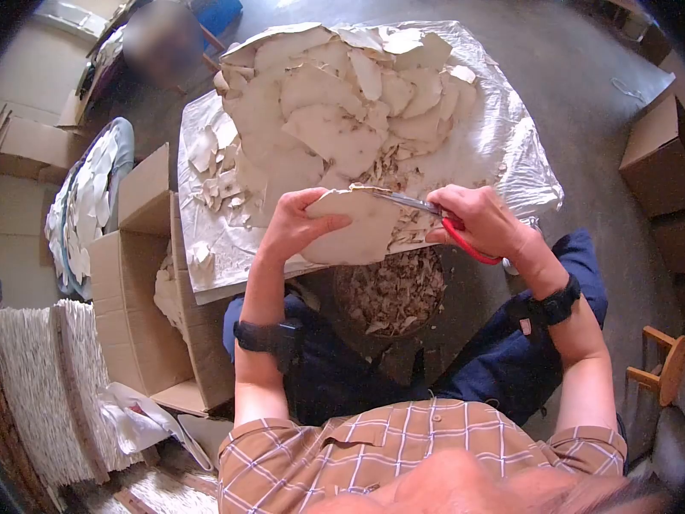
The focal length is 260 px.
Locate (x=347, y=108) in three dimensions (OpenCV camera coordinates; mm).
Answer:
(9, -236, 370)

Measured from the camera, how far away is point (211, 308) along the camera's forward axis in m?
0.60

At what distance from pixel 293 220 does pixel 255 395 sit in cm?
23.4

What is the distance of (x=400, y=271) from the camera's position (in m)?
0.67

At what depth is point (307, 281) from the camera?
2.466 ft

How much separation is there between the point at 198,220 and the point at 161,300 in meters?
0.48

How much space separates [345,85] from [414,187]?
8.35 inches

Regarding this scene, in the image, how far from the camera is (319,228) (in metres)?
0.30

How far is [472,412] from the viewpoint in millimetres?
237

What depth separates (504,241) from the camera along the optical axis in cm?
25.2

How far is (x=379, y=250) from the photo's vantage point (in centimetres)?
35.6

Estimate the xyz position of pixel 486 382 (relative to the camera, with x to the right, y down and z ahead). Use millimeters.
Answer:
(243, 205, 356)

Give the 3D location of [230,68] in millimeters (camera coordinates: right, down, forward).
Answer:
(-184, -318, 326)

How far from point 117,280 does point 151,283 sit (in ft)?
0.48

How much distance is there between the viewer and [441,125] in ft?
1.28

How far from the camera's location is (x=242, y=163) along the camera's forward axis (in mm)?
506
